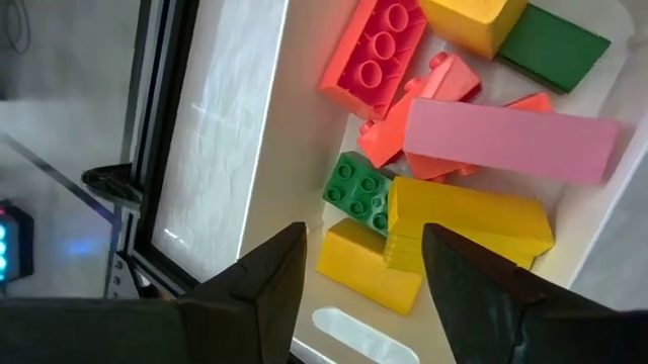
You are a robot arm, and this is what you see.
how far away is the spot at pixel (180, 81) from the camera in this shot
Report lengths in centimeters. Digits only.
27.3
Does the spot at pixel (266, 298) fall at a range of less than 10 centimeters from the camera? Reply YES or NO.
YES
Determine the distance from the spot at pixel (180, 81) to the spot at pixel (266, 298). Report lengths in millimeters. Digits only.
260
